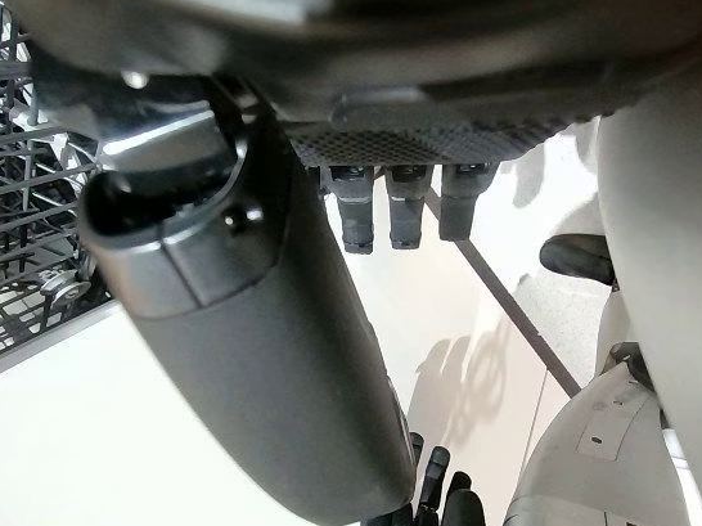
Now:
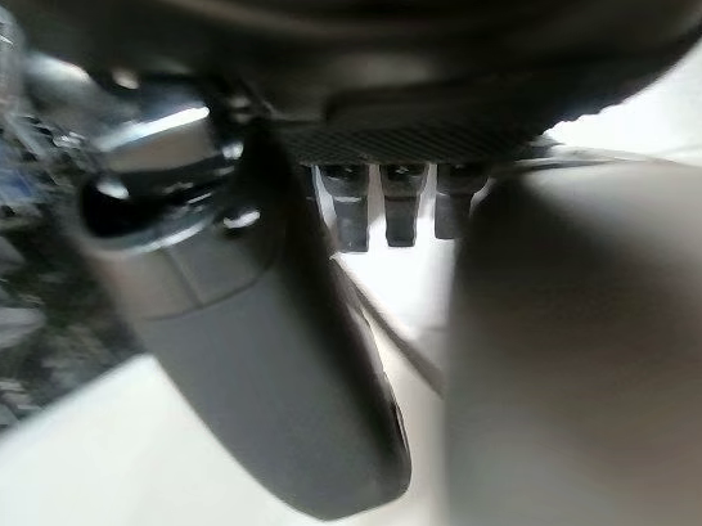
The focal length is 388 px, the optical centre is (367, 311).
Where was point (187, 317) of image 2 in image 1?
on the gripper
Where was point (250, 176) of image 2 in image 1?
on the gripper
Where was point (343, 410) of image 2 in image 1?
on the gripper
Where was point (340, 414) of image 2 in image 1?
on the gripper
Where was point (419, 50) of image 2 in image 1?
on the gripper
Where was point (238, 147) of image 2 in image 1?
on the gripper
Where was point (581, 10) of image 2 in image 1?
on the gripper
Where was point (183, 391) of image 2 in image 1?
on the gripper
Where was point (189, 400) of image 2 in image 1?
on the gripper
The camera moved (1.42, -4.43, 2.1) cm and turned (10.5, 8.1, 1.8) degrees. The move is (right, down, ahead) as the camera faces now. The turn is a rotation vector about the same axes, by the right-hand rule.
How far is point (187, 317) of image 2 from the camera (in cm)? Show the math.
Match in image 1: it moves with the camera, so can't triangulate
Estimated depth ~ 5.3 cm
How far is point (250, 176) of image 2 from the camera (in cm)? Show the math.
Match in image 1: it moves with the camera, so can't triangulate
Estimated depth ~ 4.9 cm
